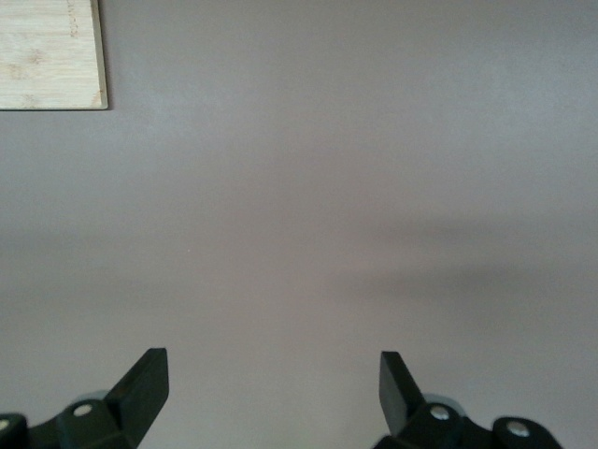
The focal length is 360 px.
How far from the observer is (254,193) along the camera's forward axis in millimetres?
524

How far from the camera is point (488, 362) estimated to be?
572mm

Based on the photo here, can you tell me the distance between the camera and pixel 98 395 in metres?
0.598

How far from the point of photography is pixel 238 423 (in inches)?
23.78

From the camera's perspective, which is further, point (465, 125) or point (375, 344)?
point (375, 344)

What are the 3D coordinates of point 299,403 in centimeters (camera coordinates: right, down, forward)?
(-0.3, 29.3, 59.4)

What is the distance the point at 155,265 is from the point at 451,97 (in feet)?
1.615

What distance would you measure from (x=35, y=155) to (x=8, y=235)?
0.435 ft

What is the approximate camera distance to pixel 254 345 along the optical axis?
0.574 metres

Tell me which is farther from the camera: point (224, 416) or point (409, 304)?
point (224, 416)

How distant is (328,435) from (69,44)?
70.5 centimetres

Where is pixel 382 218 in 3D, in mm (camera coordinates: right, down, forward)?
(119, -11, 529)

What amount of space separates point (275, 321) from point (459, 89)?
42.8 cm

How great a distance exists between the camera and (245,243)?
0.540 m

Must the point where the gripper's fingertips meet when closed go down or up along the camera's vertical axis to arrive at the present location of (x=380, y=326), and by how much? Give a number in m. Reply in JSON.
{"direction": "down", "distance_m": 0.098}

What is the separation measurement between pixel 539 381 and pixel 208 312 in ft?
1.775

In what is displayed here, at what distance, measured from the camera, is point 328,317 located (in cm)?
56.2

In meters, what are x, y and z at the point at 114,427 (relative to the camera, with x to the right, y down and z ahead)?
(-0.056, 0.061, 0.108)

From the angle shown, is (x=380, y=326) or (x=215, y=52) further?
(x=380, y=326)

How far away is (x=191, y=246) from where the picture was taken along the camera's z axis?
54.2 cm

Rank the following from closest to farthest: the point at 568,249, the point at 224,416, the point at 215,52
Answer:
the point at 215,52
the point at 568,249
the point at 224,416

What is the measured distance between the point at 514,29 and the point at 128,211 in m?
0.592

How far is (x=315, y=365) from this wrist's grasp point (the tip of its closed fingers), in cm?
44.8

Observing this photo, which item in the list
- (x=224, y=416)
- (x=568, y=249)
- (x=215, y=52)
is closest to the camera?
(x=215, y=52)

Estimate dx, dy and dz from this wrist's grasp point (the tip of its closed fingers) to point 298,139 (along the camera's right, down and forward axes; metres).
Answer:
(0.007, -0.181, 0.344)

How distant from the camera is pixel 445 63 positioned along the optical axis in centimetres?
48.3

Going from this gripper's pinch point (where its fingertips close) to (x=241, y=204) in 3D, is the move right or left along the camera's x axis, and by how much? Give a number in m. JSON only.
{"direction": "left", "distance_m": 0.076}
